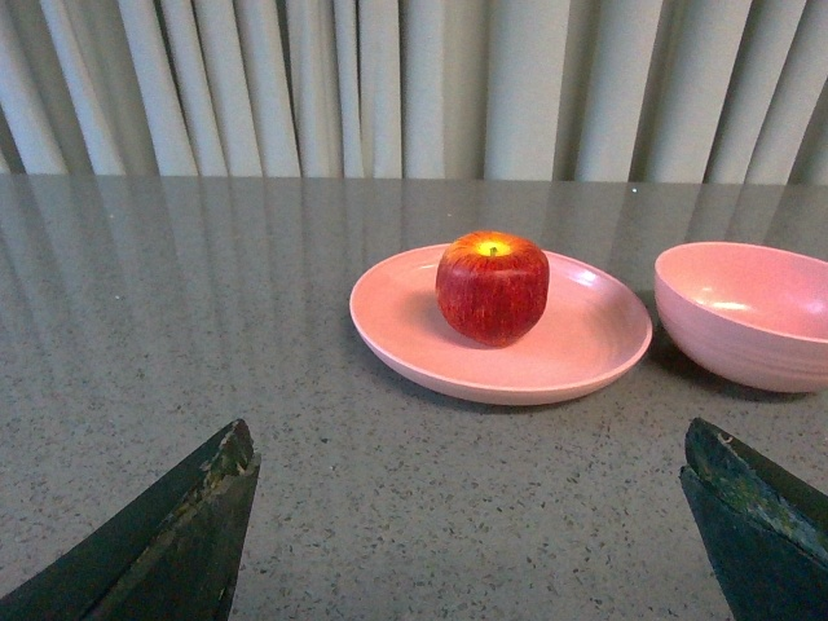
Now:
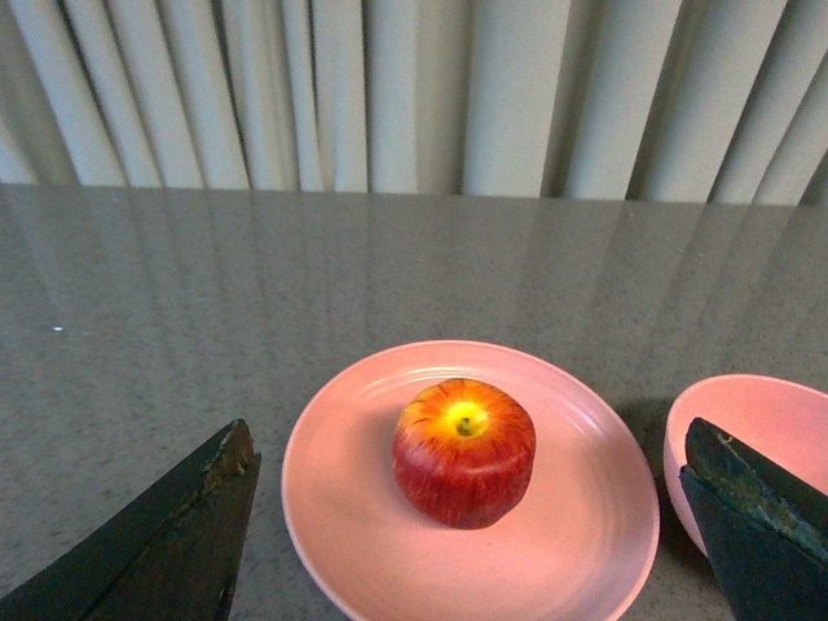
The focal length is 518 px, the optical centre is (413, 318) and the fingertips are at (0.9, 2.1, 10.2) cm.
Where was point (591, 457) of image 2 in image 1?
[598, 314]
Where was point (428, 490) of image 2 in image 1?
[466, 294]
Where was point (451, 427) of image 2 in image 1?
[482, 250]
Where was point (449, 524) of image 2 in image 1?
[483, 333]
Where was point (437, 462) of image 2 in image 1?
[472, 268]
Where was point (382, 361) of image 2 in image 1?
[423, 254]
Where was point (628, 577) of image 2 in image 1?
[627, 362]
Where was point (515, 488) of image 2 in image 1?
[534, 292]
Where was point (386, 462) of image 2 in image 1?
[429, 316]
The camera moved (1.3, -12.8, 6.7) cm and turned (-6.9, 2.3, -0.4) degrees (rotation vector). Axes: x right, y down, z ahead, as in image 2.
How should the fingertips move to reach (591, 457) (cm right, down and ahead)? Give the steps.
In image 1: (598, 314)
Lens distortion: small
With the camera's turn undone = (598, 314) rotated by (6.9, -2.3, 0.4) degrees = (576, 253)
Shift in y = 253 − 457 = -204 px
Pixels from centre = 253 − 318 = -65 px
Depth = (focal length × move down − pixels from centre × move ahead) ÷ shift = (518 × (-12.8) − (-65) × 6.7) ÷ (-204) = (-6630.4 − (-435.5)) ÷ (-204) = -6194.9 ÷ (-204) = 30.4 cm
Right of the camera = (x − centre x) × depth ÷ focal length = (591 − 413) × 30.4 ÷ 518 = 10.4 cm
Down from the camera = (y − centre y) × depth ÷ focal length = (457 − 318) × 30.4 ÷ 518 = 8.2 cm
Offset = (right, down, depth) − fingertips = (10.4, 8.2, 30.4) − (0.9, 2.1, 10.2) = (9.5, 6.1, 20.2) cm
Between the fingers? no
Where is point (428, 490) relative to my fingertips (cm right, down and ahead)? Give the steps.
In image 1: (466, 294)
Lens distortion: small
With the camera's turn undone = (466, 294) rotated by (6.9, -2.3, 0.4) degrees = (446, 231)
Shift in y = 231 − 490 = -259 px
Pixels from centre = 231 − 318 = -87 px
Depth = (focal length × move down − pixels from centre × move ahead) ÷ shift = (518 × (-12.8) − (-87) × 6.7) ÷ (-259) = (-6630.4 − (-582.9)) ÷ (-259) = -6047.5 ÷ (-259) = 23.3 cm
Right of the camera = (x − centre x) × depth ÷ focal length = (428 − 413) × 23.3 ÷ 518 = 0.7 cm
Down from the camera = (y − centre y) × depth ÷ focal length = (490 − 318) × 23.3 ÷ 518 = 7.7 cm
Offset = (right, down, depth) − fingertips = (0.7, 7.7, 23.3) − (0.9, 2.1, 10.2) = (-0.2, 5.6, 13.1) cm
Between the fingers? no
